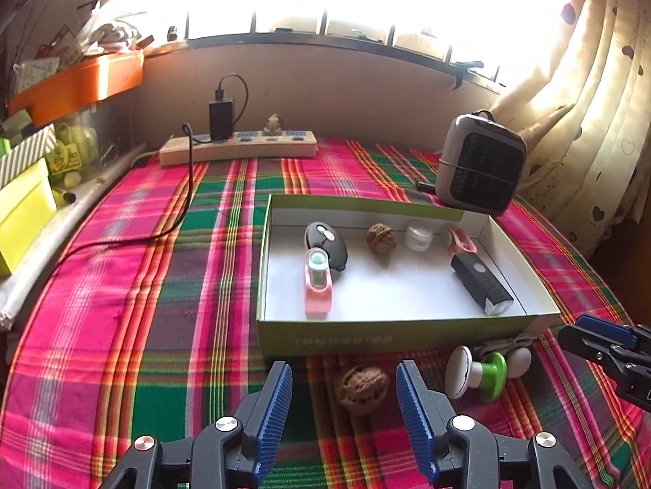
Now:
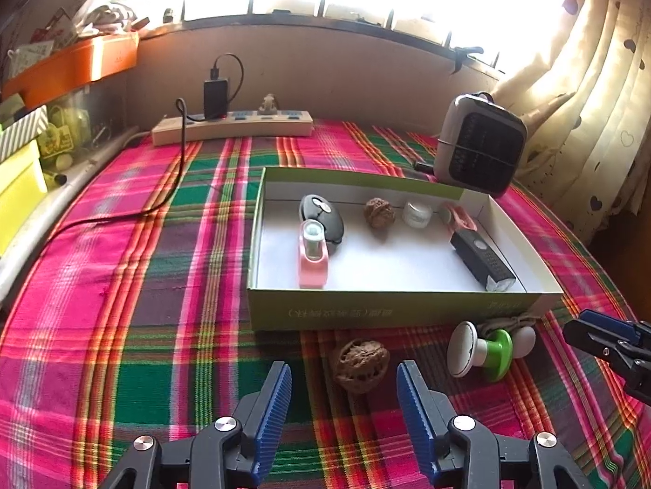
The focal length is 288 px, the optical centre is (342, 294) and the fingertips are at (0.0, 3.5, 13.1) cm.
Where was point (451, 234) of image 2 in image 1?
[452, 257]
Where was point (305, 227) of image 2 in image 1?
[310, 255]
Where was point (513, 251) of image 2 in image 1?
[512, 272]
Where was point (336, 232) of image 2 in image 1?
[339, 259]
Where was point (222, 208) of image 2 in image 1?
[230, 234]
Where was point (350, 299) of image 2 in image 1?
[352, 328]
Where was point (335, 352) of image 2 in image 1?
[338, 377]
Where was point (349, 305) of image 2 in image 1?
[351, 333]
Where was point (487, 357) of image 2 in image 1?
[482, 379]
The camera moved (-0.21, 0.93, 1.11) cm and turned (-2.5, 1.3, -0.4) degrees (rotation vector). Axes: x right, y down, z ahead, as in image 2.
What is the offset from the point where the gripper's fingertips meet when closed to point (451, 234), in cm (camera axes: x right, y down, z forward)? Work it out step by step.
Match in image 1: (452, 257)
Lens distortion: too large to triangulate
Estimated depth: about 26.4 cm
Right of the camera: about 10.7 cm
Down from the camera: about -5.9 cm
From the fingertips = (right, down, depth) - fingertips = (10.7, -5.9, 26.4) - (0.0, 3.5, 13.1) = (10.7, -9.4, 13.3) cm
Between the fingers? no
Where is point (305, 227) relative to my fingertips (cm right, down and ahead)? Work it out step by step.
Match in image 1: (310, 255)
Lens distortion: too large to triangulate
Estimated depth: about 19.3 cm
Right of the camera: about -2.6 cm
Down from the camera: about -4.7 cm
From the fingertips = (right, down, depth) - fingertips = (-2.6, -4.7, 19.3) - (0.0, 3.5, 13.1) = (-2.6, -8.2, 6.2) cm
Between the fingers? no
